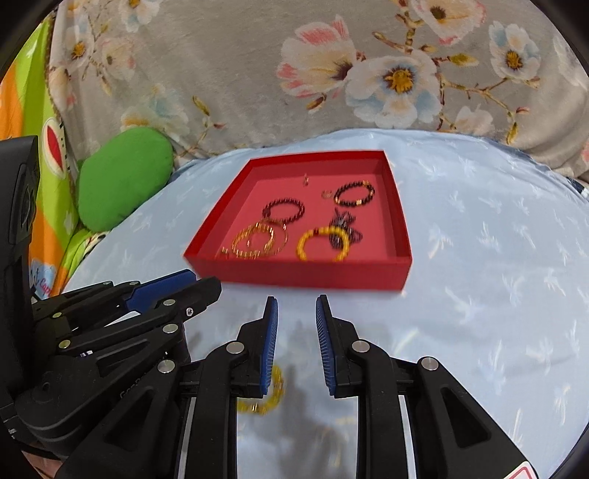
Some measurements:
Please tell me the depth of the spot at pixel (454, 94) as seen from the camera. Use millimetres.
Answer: I'd say 327 millimetres.
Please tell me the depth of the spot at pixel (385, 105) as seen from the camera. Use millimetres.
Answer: I'd say 414 millimetres.
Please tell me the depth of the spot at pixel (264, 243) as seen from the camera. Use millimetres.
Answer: I'd say 299 millimetres.
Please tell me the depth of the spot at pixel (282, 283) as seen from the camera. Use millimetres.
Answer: I'd say 237 millimetres.
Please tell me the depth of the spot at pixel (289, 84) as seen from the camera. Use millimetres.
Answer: I'd say 409 millimetres.
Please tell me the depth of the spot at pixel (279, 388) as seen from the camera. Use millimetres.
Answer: I'd say 171 millimetres.
